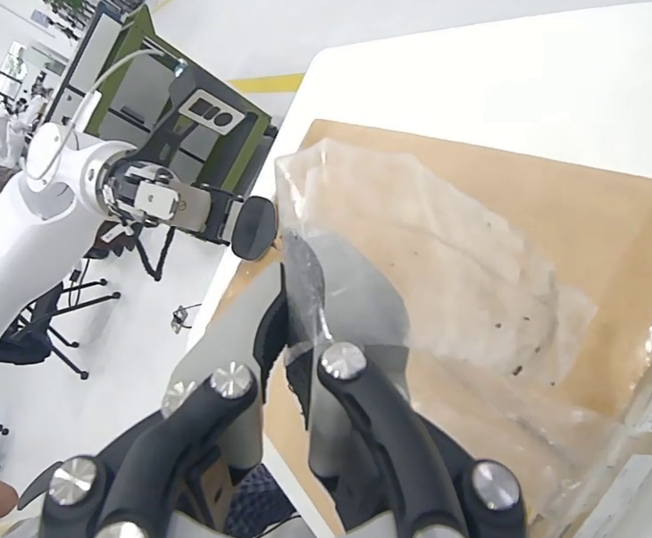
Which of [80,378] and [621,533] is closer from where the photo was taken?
[621,533]

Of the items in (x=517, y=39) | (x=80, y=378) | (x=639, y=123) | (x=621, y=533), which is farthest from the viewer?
(x=80, y=378)

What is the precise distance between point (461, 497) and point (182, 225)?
1.130 ft

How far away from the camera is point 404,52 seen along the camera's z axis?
58.0cm

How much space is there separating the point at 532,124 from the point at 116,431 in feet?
7.735

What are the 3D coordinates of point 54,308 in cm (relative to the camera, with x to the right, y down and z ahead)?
(-171.1, 25.3, 251.1)

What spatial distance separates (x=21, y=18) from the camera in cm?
500.6

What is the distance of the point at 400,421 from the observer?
3.04 inches

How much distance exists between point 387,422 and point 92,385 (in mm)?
2915

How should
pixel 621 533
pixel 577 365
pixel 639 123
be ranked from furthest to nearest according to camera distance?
pixel 639 123
pixel 621 533
pixel 577 365

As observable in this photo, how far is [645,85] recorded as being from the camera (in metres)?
0.355

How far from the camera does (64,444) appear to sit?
2492 mm

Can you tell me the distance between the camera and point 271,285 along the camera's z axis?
0.374 feet

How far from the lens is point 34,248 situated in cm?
40.8

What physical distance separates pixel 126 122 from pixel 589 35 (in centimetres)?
181.7

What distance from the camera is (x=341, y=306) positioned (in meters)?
0.103

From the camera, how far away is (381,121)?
22.38 inches

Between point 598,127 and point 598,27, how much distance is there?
10.9 centimetres

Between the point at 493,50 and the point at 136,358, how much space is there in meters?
2.264

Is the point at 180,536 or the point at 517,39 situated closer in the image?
the point at 180,536

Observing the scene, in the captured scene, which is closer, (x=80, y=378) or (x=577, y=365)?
(x=577, y=365)

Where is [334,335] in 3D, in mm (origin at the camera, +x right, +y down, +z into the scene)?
(1, 16, 100)

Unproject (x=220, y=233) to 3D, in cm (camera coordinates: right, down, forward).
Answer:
(-10.3, -3.2, 39.2)
